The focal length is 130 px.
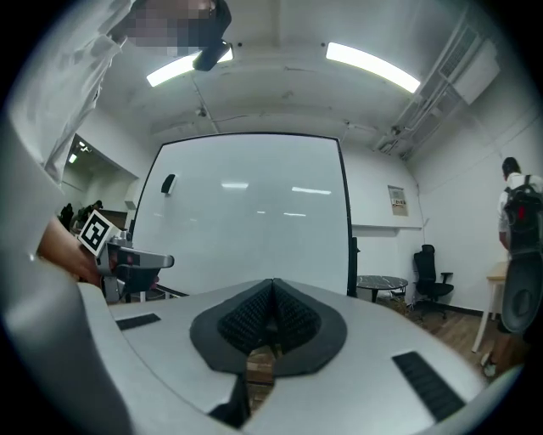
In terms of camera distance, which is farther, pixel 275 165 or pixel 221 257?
pixel 275 165

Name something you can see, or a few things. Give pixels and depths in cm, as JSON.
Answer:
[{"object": "large white black-framed whiteboard", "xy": [246, 212], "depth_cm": 57.9}]

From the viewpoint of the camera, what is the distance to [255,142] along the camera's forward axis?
0.68m

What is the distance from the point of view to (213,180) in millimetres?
626

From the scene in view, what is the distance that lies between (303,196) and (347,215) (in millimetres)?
231

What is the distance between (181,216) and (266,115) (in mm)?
2245

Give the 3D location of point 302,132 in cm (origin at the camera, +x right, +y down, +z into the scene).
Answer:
(59.2, -162.3, 220.2)

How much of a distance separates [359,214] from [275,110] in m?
2.27

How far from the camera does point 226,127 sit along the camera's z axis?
84.86 inches

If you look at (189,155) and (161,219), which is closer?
(161,219)

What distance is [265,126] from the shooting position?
6.987 feet

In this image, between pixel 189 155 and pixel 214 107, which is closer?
pixel 189 155

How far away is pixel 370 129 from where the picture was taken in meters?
1.74

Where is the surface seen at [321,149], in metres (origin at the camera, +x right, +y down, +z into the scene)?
(0.278, -0.377, 0.653)

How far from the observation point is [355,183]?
6.451 feet

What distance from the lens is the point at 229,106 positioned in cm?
186.9

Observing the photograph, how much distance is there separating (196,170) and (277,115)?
201.9 centimetres

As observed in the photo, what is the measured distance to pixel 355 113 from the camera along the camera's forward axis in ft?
5.68
